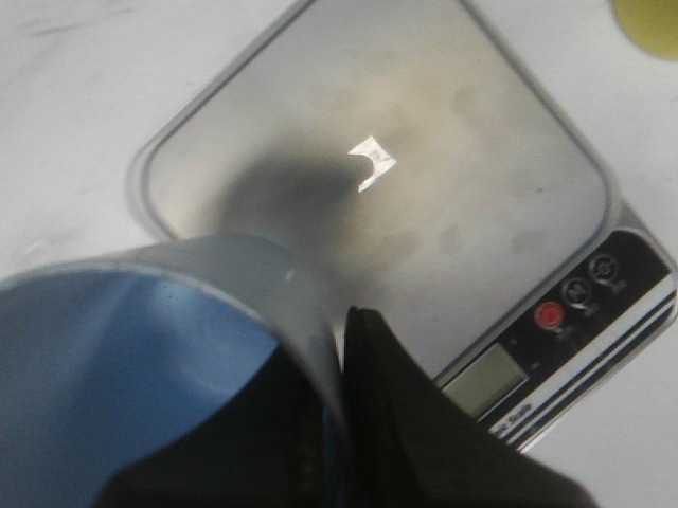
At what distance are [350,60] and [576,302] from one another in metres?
0.133

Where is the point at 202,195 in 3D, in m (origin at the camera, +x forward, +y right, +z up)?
(0.190, -0.050, 0.013)

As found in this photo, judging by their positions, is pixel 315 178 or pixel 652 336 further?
pixel 652 336

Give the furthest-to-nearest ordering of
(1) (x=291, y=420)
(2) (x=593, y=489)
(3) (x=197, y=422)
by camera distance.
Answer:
(2) (x=593, y=489)
(3) (x=197, y=422)
(1) (x=291, y=420)

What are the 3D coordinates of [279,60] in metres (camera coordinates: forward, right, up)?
(0.186, -0.022, 0.060)

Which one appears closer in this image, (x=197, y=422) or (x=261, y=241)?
(x=197, y=422)

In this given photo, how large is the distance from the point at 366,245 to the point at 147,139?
0.108m

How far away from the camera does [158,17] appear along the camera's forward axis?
0.723 ft

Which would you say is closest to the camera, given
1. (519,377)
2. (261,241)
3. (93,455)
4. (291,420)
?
(291,420)

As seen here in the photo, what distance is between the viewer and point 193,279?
14.1 centimetres

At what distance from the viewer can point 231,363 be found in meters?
0.185

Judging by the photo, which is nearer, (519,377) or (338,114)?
(338,114)

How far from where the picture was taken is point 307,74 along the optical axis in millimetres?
186

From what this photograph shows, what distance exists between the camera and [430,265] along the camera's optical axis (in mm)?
196

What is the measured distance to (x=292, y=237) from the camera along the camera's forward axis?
191 millimetres

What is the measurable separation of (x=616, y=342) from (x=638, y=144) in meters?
0.086

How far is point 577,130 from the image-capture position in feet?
0.746

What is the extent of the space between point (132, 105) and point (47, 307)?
109 millimetres

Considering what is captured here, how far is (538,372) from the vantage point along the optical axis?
21.7cm

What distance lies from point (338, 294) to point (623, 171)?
0.139m

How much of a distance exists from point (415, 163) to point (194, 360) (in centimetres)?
10.5

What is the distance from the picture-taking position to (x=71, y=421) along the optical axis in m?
0.142

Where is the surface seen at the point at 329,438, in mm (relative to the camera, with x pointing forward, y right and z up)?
(80, -2, -32)
